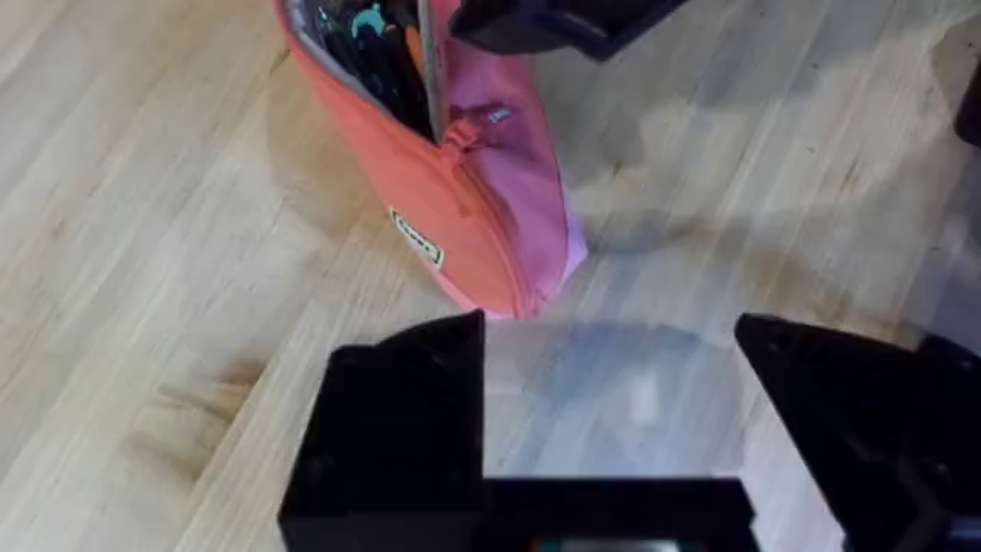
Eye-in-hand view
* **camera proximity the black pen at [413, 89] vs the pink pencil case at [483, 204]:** the pink pencil case
